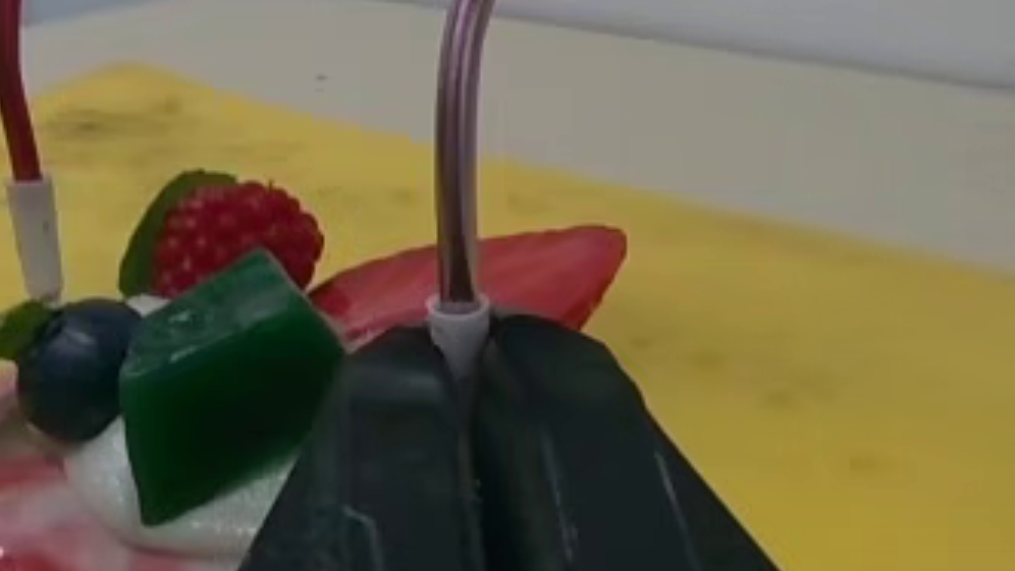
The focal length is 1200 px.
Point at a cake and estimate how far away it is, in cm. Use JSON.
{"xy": [50, 541], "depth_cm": 11.8}
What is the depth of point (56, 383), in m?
0.12
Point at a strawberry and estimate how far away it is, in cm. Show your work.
Pixel: (209, 221)
Opposite edges: (136, 233), (319, 233)
Size in pixels = 319 − 136 = 183 px
Actual size ≈ 2.2 cm
Depth = focal length × actual size ÷ size in pixels = 1200 × 2.2 ÷ 183 = 14.4 cm
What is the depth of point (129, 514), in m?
0.12
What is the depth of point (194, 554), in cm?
11.3
